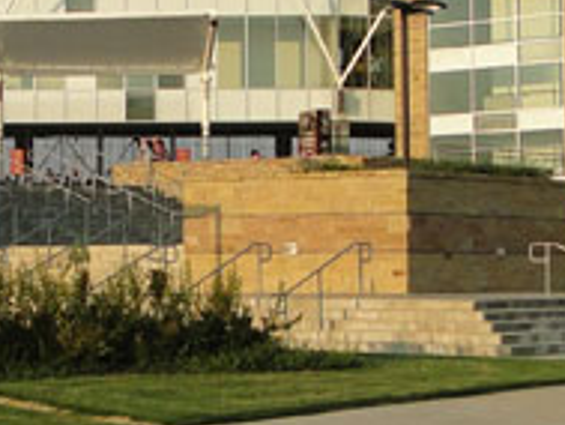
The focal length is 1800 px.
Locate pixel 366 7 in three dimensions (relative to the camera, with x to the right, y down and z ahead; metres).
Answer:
(2.78, -6.85, 60.50)

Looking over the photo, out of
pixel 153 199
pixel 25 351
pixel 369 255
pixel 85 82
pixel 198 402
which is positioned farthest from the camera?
pixel 85 82

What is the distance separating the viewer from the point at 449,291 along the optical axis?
112ft

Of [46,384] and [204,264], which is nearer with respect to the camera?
[46,384]

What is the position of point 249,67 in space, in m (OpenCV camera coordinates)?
(-1.11, -4.85, 60.25)

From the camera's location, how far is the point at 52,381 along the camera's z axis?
774 inches

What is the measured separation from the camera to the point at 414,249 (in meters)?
33.4

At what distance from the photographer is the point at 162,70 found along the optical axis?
161 feet

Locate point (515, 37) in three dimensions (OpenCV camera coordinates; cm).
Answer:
(668, -504, 5239)

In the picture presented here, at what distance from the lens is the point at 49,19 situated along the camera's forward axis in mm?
46963

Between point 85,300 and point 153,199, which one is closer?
point 85,300

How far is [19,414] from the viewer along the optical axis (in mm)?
16421

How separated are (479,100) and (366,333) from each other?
26824 mm

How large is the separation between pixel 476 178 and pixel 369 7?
26.5m

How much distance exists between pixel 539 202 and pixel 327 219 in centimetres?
492

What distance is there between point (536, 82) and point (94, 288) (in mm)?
30820

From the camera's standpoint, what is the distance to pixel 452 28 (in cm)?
5374

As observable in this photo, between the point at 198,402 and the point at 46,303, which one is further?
the point at 46,303

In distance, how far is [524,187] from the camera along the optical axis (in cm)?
3614

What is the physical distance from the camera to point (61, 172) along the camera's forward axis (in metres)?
49.3

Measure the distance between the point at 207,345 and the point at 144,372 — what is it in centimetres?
123

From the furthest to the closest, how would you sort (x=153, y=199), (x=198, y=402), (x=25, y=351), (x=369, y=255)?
1. (x=153, y=199)
2. (x=369, y=255)
3. (x=25, y=351)
4. (x=198, y=402)

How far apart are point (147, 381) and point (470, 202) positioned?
51.8ft
